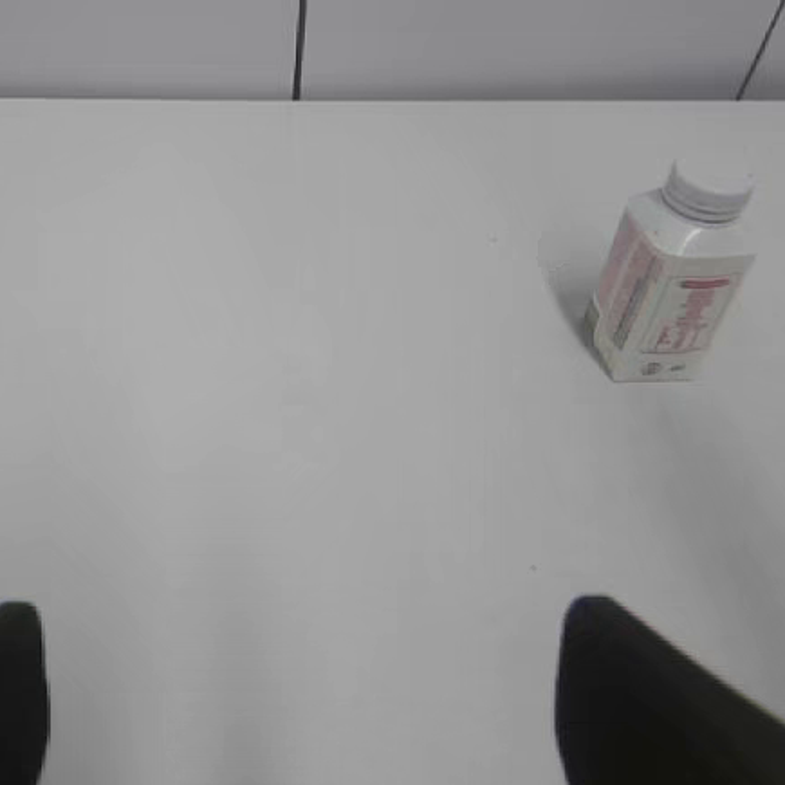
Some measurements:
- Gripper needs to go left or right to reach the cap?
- Right.
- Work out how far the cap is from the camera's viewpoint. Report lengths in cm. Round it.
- 39 centimetres.
